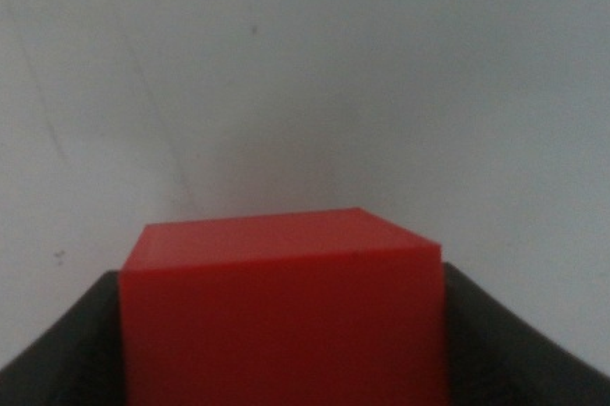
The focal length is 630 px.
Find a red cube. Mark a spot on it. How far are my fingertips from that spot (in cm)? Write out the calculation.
Where the fingertips would meet: at (280, 319), depth ≈ 11.9 cm
Red cube: at (282, 307), depth ≈ 10.0 cm
Forward = object depth - fingertip depth = 10.0 - 11.9 = -1.9 cm
Right of the fingertips ≈ 0.0 cm
Down from the fingertips ≈ -0.7 cm
Distance = sqrt(forward^2 + right^2 + down^2) = sqrt((-1.9)^2 + 0.0^2 + (-0.7)^2) = 2.0 cm
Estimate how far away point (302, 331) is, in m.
0.100
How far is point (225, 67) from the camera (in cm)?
16.8
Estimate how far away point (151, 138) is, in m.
0.163
